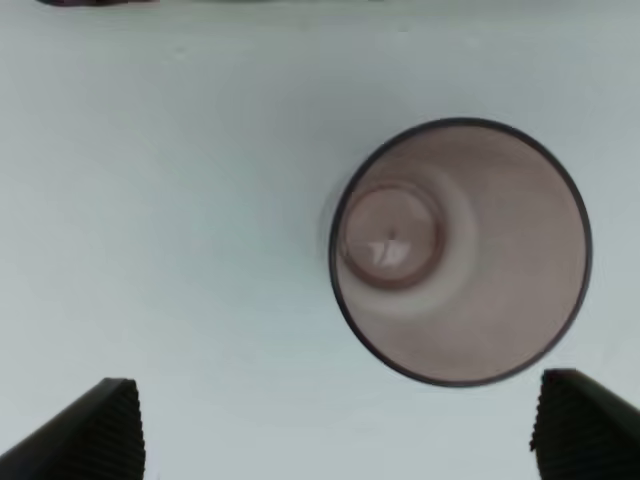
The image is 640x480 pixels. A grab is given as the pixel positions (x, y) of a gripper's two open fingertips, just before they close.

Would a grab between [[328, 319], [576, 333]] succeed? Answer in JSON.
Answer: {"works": true}

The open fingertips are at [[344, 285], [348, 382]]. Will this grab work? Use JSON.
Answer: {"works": true}

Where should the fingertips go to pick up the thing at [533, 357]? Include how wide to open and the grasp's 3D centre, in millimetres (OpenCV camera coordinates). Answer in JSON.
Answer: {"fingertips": [[328, 334], [604, 290]], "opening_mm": 88, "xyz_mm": [44, 21, 191]}

